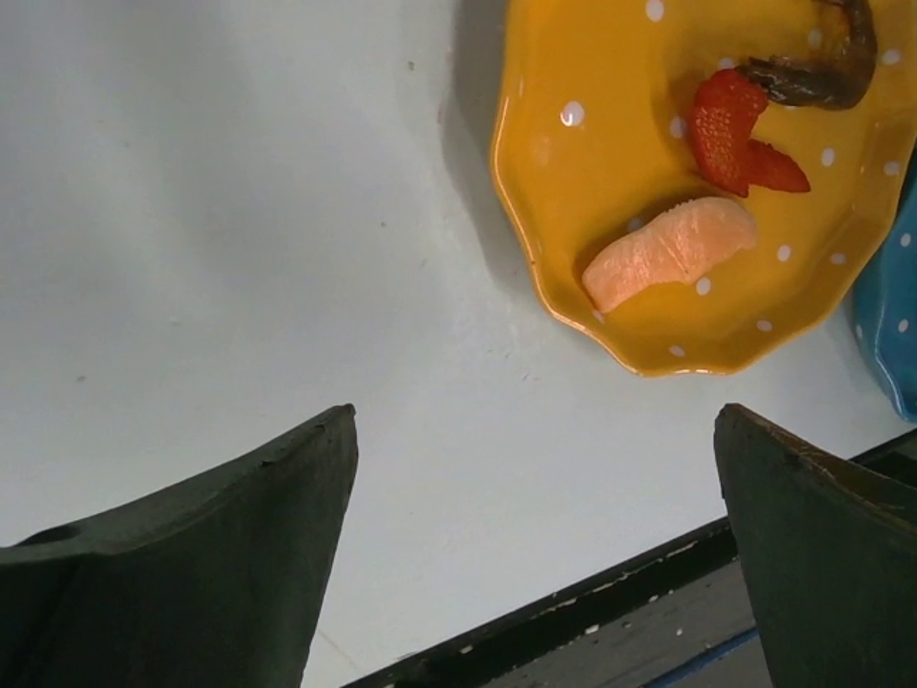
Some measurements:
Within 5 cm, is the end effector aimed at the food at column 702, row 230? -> No.
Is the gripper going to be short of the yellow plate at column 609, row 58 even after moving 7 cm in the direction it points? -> Yes.
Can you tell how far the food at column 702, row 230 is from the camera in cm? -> 24.4
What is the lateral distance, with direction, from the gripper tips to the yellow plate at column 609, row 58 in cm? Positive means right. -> 2.7
